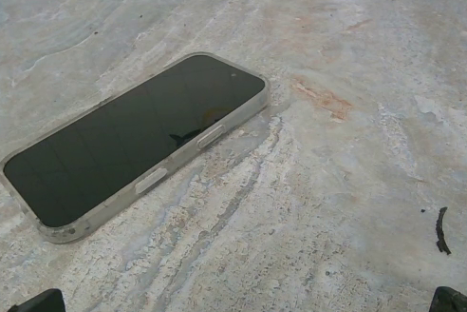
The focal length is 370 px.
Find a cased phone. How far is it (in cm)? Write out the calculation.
Pixel: (137, 139)
Edge pixels: (24, 210), (247, 70)
Span in pixels = sqrt((247 - 24)^2 + (210 - 70)^2) = 263 px
Real span: about 14.9 cm
Distance from the camera = focal length * real span / span in pixels = 370 * 14.9 / 263 = 21.0 cm
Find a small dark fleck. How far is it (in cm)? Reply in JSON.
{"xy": [442, 229], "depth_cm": 16.1}
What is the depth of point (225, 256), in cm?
16.0
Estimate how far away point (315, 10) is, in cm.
32.5
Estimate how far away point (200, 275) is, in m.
0.154
